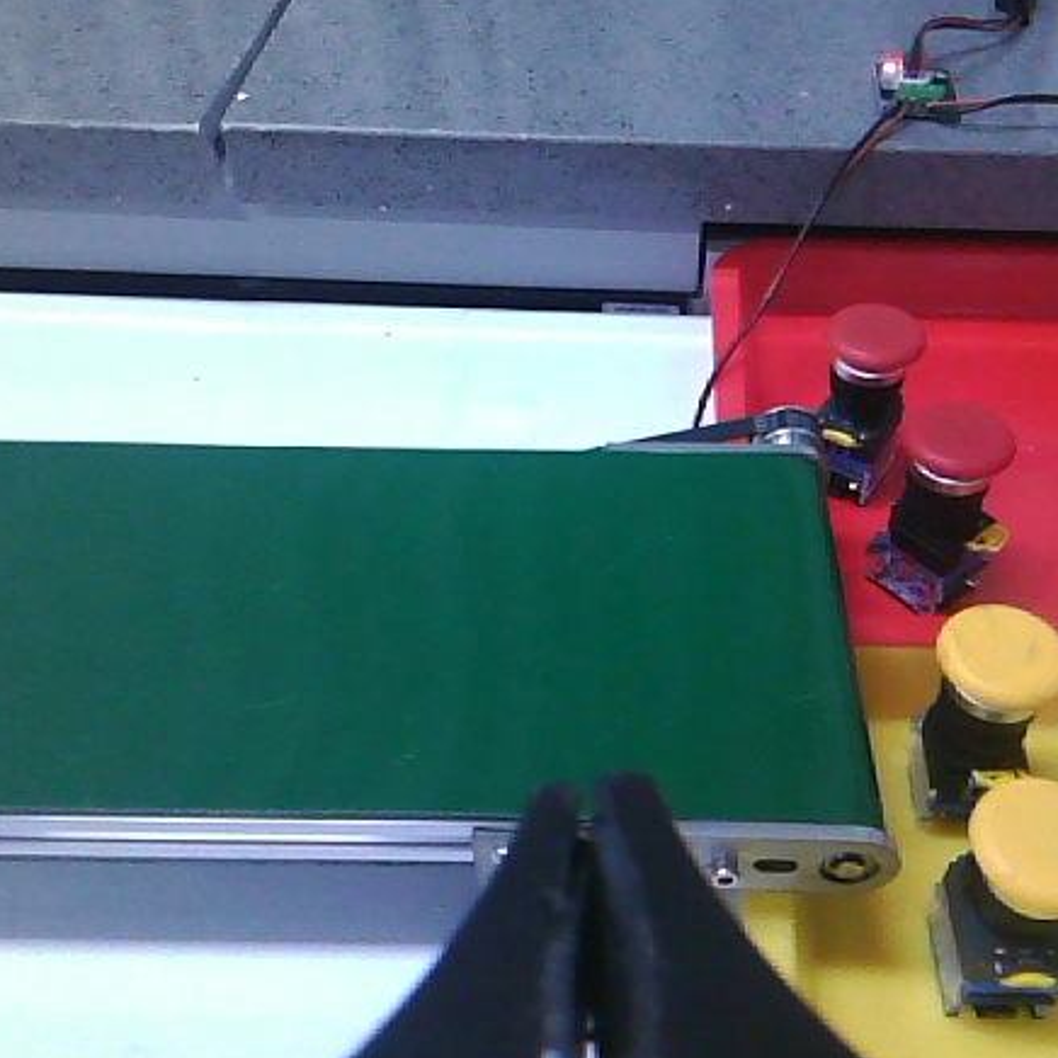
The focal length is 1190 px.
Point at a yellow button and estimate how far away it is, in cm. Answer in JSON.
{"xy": [1044, 843], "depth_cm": 30.3}
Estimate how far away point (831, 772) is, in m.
0.33
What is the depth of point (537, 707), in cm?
34.5
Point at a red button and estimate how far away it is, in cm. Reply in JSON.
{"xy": [877, 338], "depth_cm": 45.5}
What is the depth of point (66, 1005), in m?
0.36
